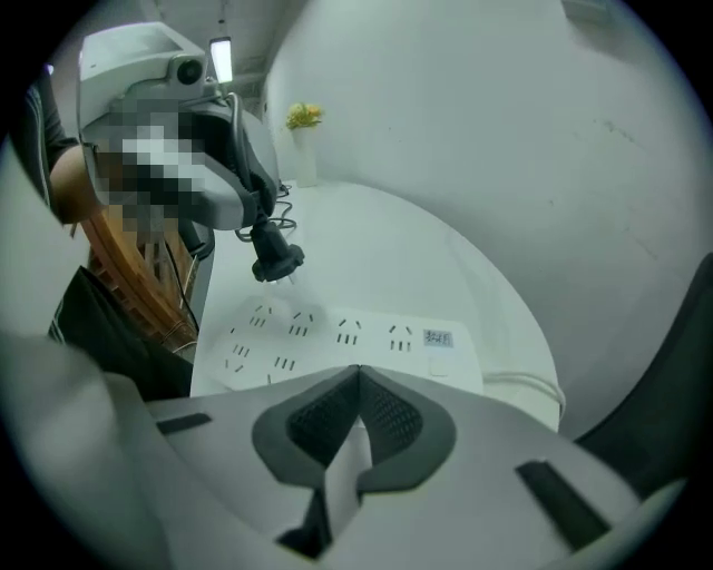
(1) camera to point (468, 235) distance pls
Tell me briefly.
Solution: The depth of point (468, 235) is 397mm.
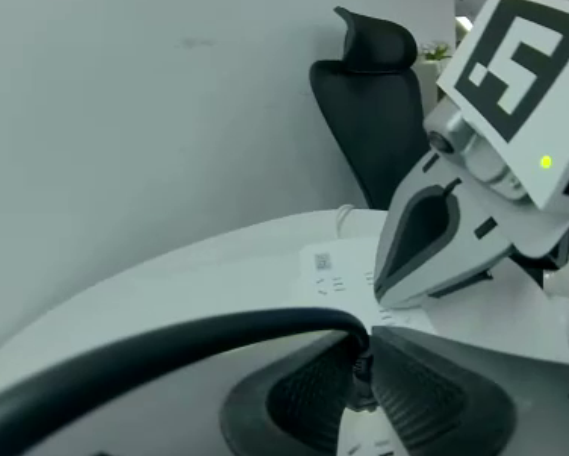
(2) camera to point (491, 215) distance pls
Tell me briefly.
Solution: The depth of point (491, 215) is 77mm.
